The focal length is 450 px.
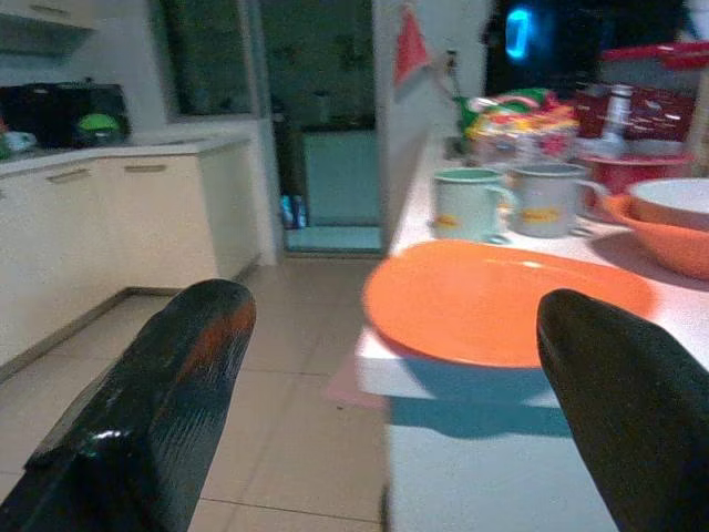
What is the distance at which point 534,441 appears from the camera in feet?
1.13

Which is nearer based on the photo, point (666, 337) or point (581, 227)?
point (666, 337)

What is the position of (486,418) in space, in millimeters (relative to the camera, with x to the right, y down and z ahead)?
(99, 118, 343)

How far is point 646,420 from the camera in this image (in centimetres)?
6.6

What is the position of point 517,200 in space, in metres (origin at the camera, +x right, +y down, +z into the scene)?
(0.197, -0.079, 0.553)

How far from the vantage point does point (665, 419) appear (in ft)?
0.20

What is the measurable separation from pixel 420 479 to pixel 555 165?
1.369 feet

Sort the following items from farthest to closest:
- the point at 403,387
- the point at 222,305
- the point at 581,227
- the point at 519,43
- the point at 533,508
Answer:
the point at 519,43, the point at 581,227, the point at 533,508, the point at 403,387, the point at 222,305

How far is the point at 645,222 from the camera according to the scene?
1.406 feet

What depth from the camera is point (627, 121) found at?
2.054ft

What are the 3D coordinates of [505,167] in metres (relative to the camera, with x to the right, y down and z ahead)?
(0.218, -0.142, 0.663)

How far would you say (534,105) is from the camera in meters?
0.71

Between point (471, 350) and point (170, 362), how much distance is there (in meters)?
0.26

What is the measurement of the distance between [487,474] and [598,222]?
0.38m

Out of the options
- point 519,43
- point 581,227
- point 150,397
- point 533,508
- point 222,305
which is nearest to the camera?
point 150,397

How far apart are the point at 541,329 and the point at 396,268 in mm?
334

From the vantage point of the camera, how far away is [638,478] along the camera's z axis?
0.224ft

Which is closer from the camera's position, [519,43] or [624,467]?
[624,467]

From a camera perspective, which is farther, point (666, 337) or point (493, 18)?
point (493, 18)

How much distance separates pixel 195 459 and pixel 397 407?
305 mm

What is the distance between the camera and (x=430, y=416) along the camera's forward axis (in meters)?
0.35

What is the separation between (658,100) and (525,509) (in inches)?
22.36

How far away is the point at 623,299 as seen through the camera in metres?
0.36
